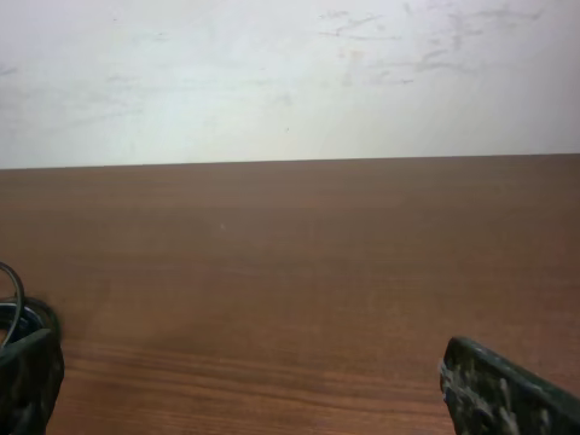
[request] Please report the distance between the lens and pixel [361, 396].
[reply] Pixel [361, 396] sits about 10.7 in away.
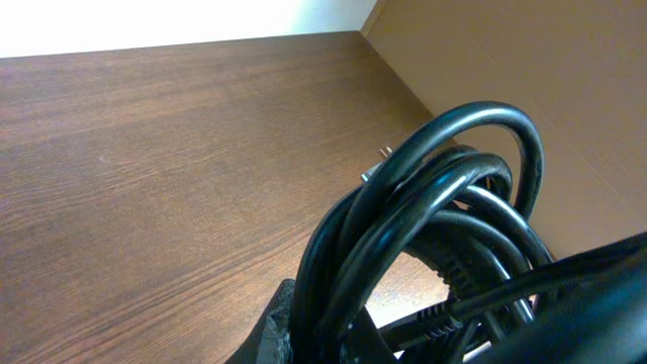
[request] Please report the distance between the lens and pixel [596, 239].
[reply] Pixel [596, 239] sits about 26.7 in away.
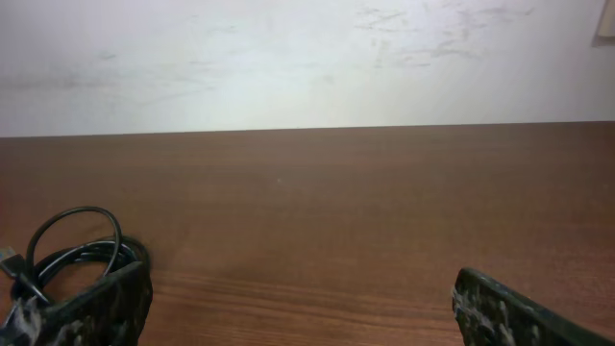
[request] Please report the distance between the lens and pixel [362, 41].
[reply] Pixel [362, 41] sits about 21.2 in away.
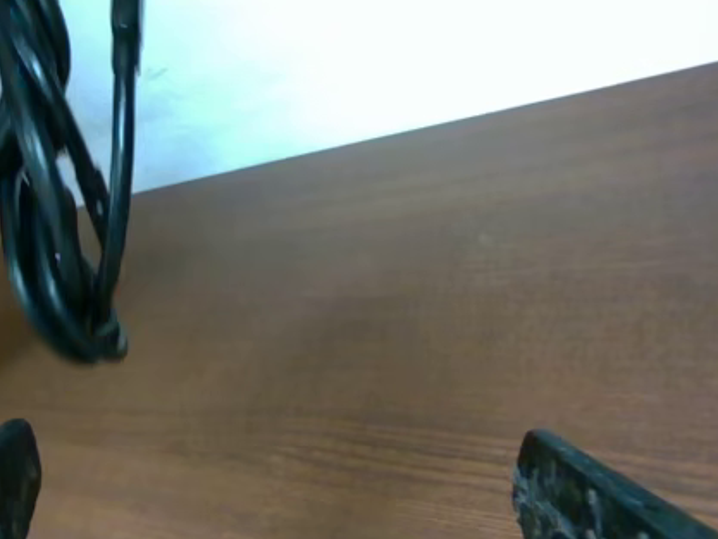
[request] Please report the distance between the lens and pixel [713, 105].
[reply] Pixel [713, 105] sits about 20.5 in away.
